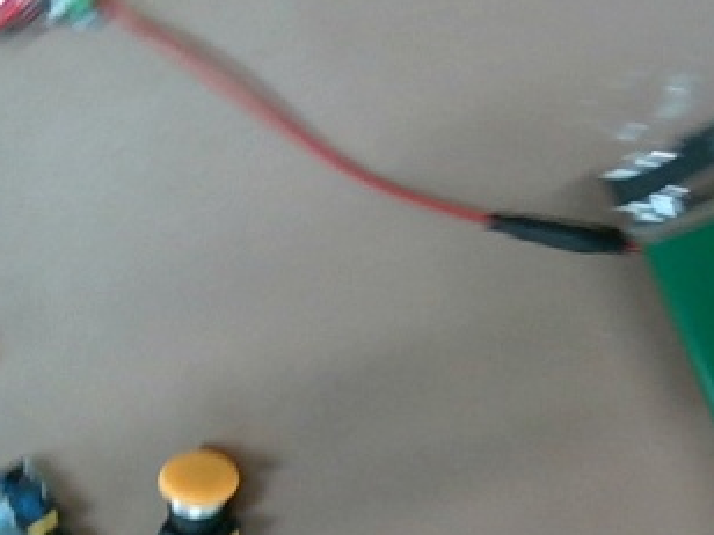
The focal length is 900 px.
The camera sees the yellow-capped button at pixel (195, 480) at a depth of 45.2 centimetres.
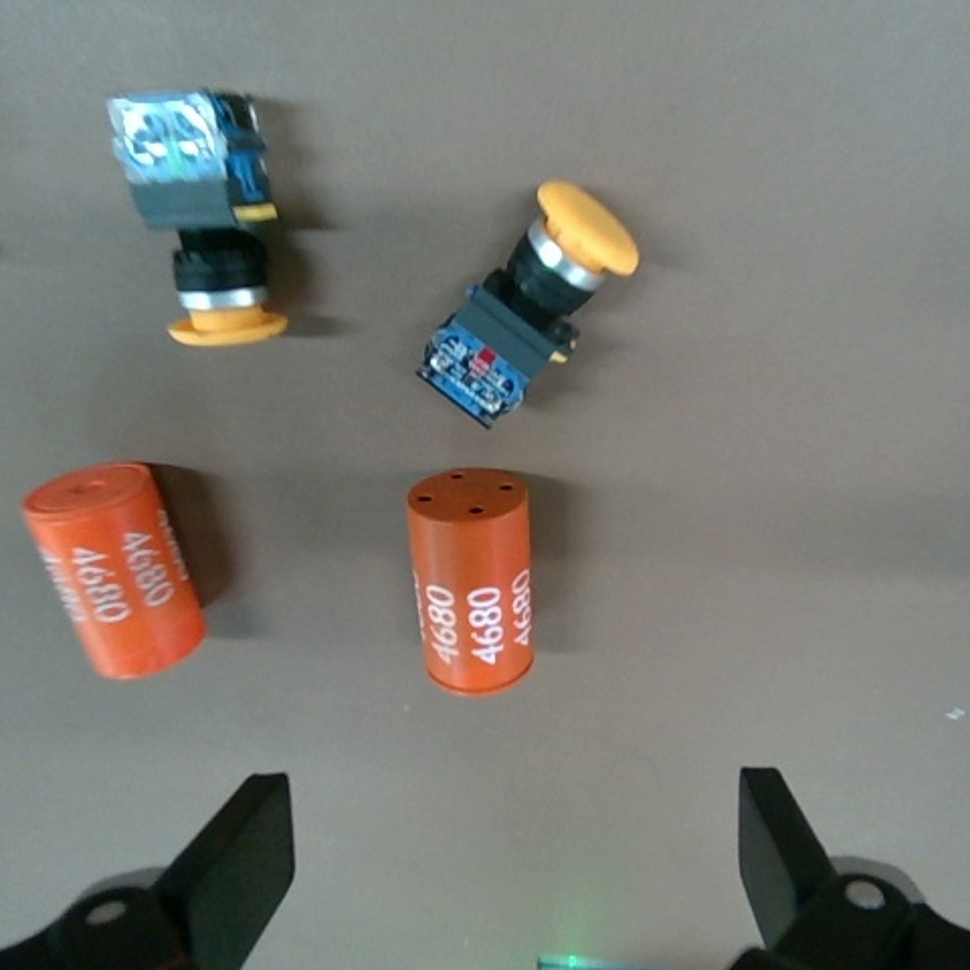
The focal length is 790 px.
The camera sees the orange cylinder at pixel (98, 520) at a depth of 29.7 centimetres.
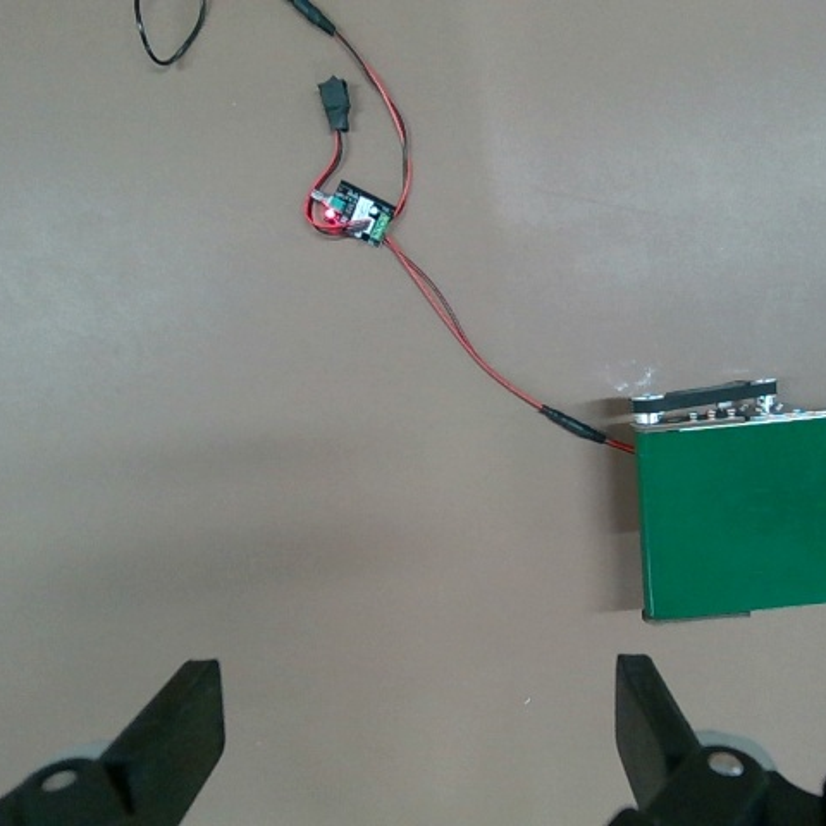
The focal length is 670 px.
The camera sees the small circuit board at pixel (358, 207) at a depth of 52.6 centimetres.
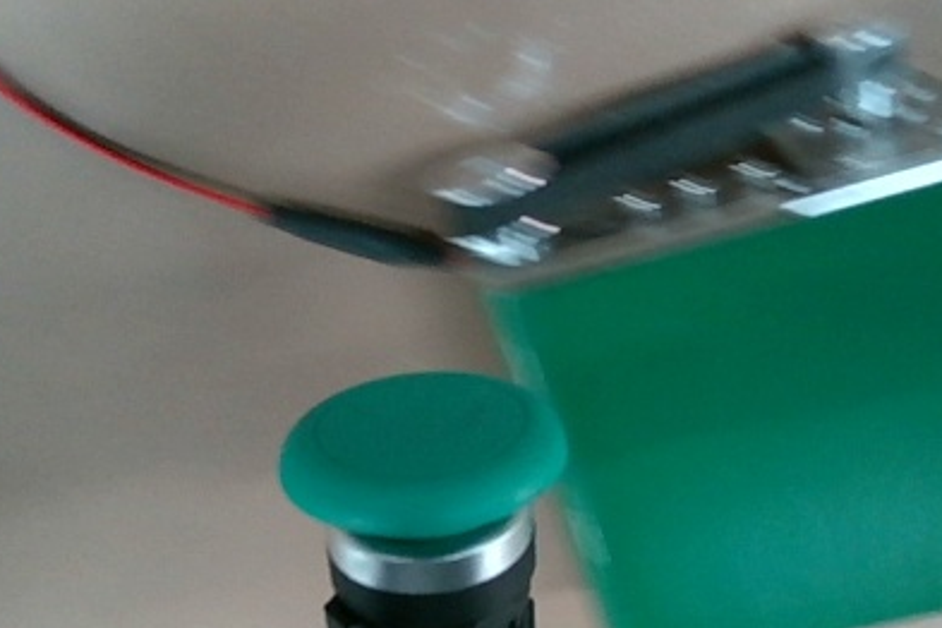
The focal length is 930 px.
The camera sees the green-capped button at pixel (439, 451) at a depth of 13.1 centimetres.
